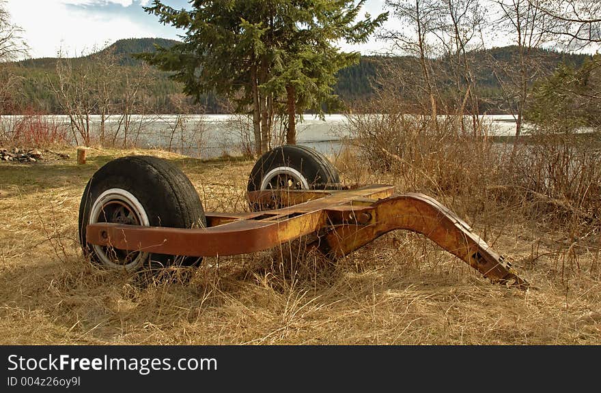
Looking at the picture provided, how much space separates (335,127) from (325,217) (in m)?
8.65

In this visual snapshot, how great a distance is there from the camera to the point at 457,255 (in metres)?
3.14

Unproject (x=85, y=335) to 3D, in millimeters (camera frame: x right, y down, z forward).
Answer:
(-1161, 752, 2643)

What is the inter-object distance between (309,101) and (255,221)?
391 inches

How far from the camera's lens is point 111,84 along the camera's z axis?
25.7 meters

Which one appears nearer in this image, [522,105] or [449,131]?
[449,131]

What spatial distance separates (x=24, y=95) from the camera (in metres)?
20.1

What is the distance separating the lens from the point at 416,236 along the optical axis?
423cm

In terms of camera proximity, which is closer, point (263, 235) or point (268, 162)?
point (263, 235)

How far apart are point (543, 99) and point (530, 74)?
7.26 feet

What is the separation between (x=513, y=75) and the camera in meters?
10.4

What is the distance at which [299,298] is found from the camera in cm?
315

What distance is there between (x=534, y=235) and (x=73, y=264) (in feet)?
13.9

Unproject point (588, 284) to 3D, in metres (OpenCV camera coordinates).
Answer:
(1.92, 0.59, 3.27)

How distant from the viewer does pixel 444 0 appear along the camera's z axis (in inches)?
477

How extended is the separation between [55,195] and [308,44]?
8.05 m

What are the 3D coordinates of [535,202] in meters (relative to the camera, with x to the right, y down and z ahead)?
(2.50, 0.06, 5.20)

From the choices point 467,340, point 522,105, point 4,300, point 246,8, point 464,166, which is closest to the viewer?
point 467,340

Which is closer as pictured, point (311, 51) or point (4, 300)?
point (4, 300)

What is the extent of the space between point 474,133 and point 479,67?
16.6 ft

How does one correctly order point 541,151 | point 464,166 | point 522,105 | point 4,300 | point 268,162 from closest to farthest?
point 4,300
point 268,162
point 541,151
point 464,166
point 522,105

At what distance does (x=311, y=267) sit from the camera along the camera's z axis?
3.50 m

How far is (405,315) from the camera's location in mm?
2787
